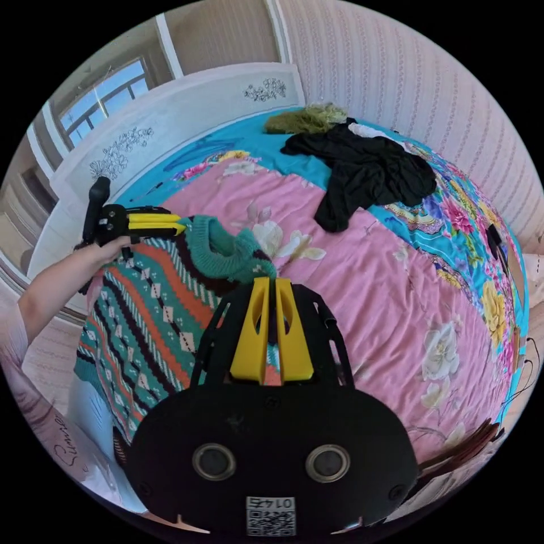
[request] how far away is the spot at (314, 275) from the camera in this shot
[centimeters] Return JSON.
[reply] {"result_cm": 29.0}
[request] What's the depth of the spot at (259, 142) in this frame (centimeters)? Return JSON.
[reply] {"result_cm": 60.1}
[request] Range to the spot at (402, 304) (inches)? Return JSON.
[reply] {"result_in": 9.3}
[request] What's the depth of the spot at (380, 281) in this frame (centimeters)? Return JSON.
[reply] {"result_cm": 26.3}
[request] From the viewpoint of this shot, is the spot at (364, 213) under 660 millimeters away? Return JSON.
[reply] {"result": true}
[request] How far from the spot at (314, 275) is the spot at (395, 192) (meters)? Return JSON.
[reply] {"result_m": 0.404}
